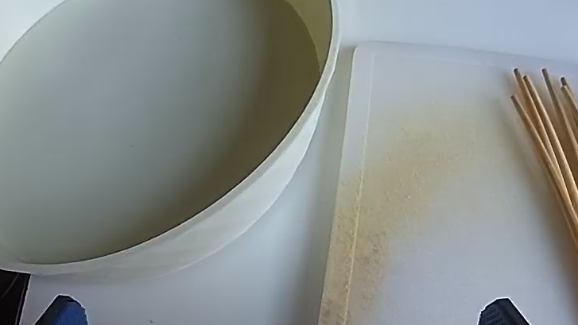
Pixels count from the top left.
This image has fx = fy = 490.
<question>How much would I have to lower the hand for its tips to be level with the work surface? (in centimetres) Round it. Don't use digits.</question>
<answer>thirteen centimetres</answer>
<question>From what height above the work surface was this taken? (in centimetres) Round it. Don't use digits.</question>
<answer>twenty-six centimetres</answer>
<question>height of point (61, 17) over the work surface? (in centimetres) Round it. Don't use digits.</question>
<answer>three centimetres</answer>
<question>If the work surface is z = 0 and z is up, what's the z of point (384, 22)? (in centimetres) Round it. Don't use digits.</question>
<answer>zero centimetres</answer>
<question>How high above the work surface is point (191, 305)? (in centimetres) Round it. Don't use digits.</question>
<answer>zero centimetres</answer>
